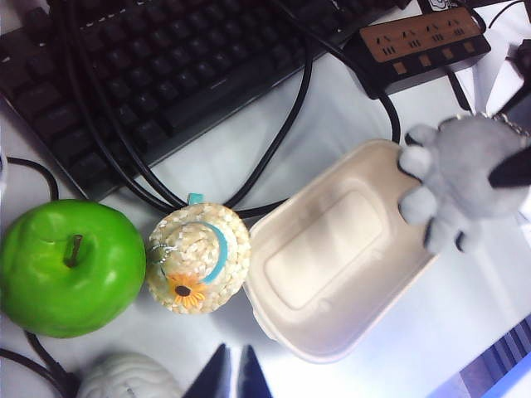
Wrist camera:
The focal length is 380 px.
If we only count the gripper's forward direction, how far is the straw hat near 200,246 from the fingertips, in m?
0.124 m
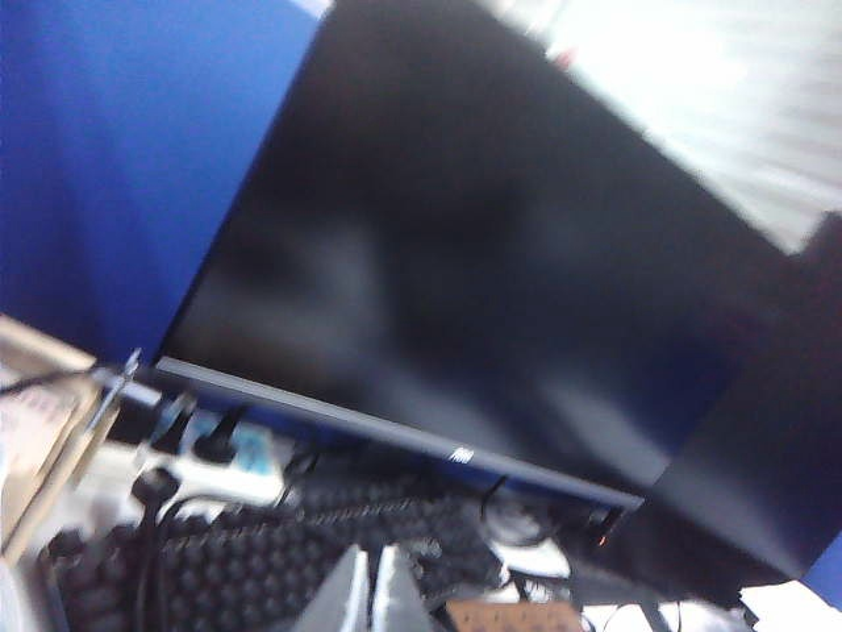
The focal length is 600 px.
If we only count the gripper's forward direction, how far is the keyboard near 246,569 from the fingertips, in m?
0.246 m
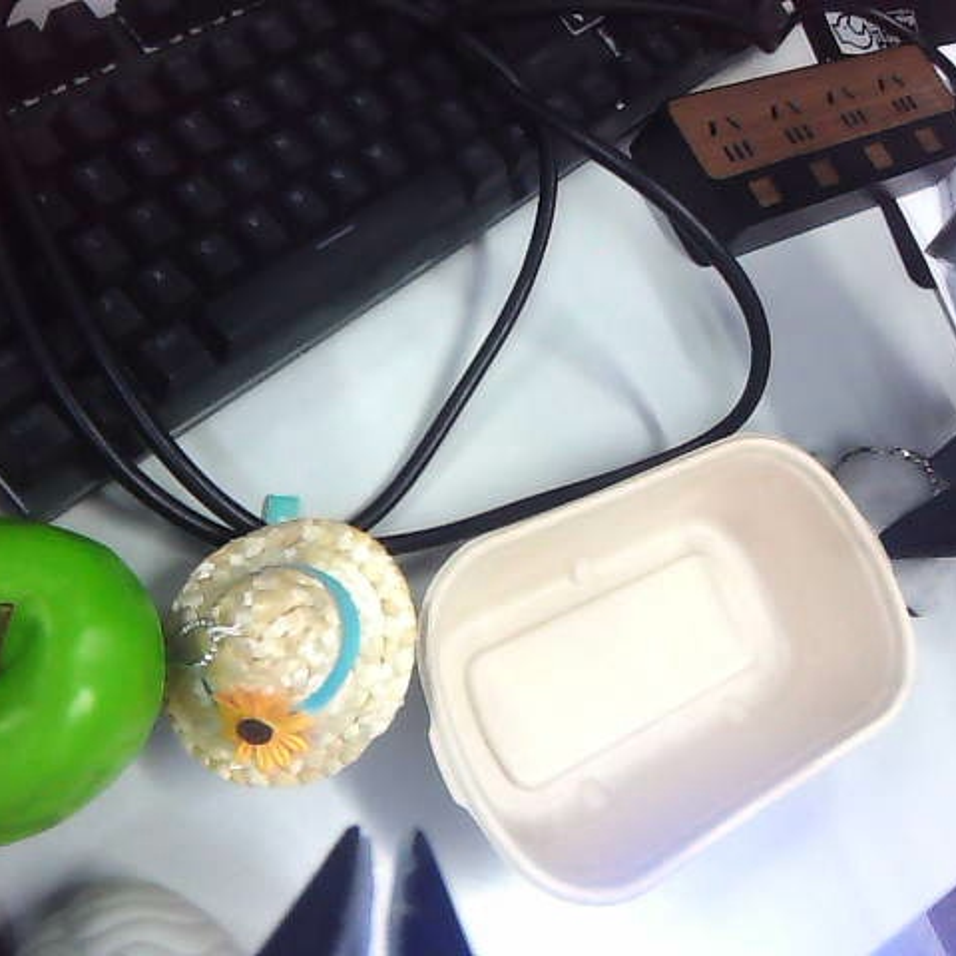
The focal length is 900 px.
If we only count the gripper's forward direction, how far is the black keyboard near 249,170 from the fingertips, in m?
0.254 m
